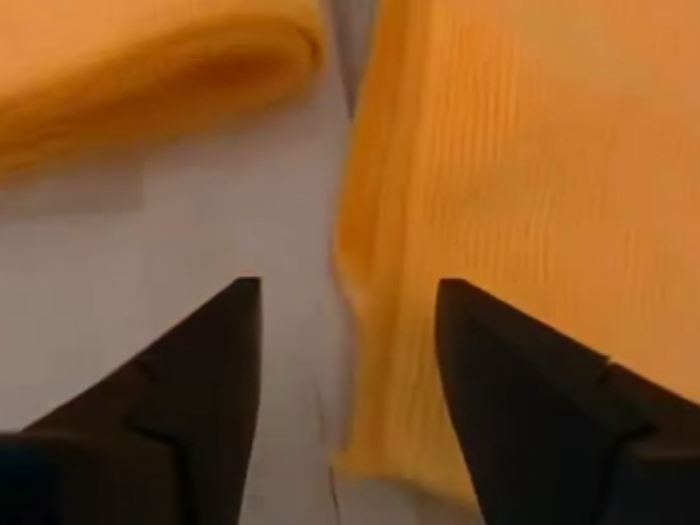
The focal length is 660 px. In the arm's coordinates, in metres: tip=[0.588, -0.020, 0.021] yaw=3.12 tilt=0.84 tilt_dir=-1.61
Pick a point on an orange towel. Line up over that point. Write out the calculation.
Orange towel: at (648, 154)
Where the gripper would land: (356, 337)
Error right in the image ≈ 0.063 m
Error up in the image ≈ 0.039 m
Image right, in the arm's axes = (cos(yaw), sin(yaw)) = (cos(3.12), sin(3.12)) = (-1.000, 0.022)
Image up, in the arm's axes = (-sin(yaw), cos(yaw)) = (-0.022, -1.000)
Move = error right × image right + error up × image up = 0.063 × (-1.000, 0.022) + 0.039 × (-0.022, -1.000) = (-0.064, -0.038) m
Target = tip + move = (0.588, -0.020) + (-0.064, -0.038) = (0.524, -0.058) m
Length of the move = √((-0.064)² + (-0.038)²) = 0.074 m
Lined up before moving (within 0.02 m)? 0.074 ≥ 0.02, so no
